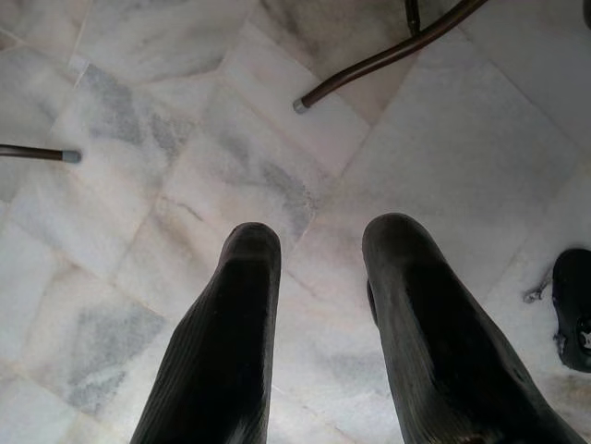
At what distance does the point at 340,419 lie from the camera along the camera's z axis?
660 millimetres

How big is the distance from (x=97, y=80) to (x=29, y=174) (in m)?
0.24

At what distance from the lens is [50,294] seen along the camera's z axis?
2.461 ft

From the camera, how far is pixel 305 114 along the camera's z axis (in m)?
0.69

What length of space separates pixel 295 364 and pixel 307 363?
0.02 m

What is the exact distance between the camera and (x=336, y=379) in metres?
0.66

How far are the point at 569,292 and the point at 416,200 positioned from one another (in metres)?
0.29

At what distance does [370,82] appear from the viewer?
679 millimetres

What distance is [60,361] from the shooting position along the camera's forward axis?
2.439ft

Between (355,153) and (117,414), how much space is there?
0.68m

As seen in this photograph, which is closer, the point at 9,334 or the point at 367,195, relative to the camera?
the point at 367,195

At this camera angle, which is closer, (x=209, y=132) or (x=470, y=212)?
(x=470, y=212)

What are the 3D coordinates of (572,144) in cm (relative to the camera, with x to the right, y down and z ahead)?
(47.1, -13.1, 63.5)

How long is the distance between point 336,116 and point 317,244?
0.778 feet

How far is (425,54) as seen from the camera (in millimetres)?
669

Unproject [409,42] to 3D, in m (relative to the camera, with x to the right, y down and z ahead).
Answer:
(0.191, -0.308, 0.640)

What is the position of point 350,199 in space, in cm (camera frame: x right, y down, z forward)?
(9.3, -3.9, 67.1)

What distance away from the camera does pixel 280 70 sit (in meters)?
0.70

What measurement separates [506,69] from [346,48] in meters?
0.28

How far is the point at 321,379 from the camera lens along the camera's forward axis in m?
0.67
